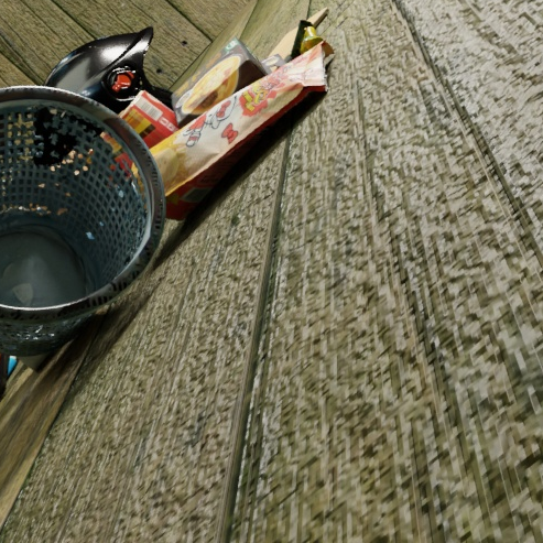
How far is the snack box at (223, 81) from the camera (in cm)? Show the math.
Opposite edges: (178, 123), (288, 56)
Physical size across the view: about 13.9 cm
Size in the image = sqrt((288 - 178)^2 + (123 - 56)^2) = 129 px
Focal length: about 1010 px
Depth = focal length * physical size / size in the image = 1010 * 13.9 / 129 = 108.8 cm
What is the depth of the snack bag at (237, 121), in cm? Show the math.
Opposite edges: (164, 189), (321, 44)
Physical size across the view: about 19.5 cm
Size in the image = sqrt((321 - 164)^2 + (189 - 44)^2) = 214 px
Depth = focal length * physical size / size in the image = 1010 * 19.5 / 214 = 92.0 cm
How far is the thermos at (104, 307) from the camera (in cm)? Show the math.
Opposite edges: (145, 187), (30, 369)
Physical size across the view: about 22.5 cm
Size in the image = sqrt((145 - 30)^2 + (369 - 187)^2) = 215 px
Depth = focal length * physical size / size in the image = 1010 * 22.5 / 215 = 105.7 cm
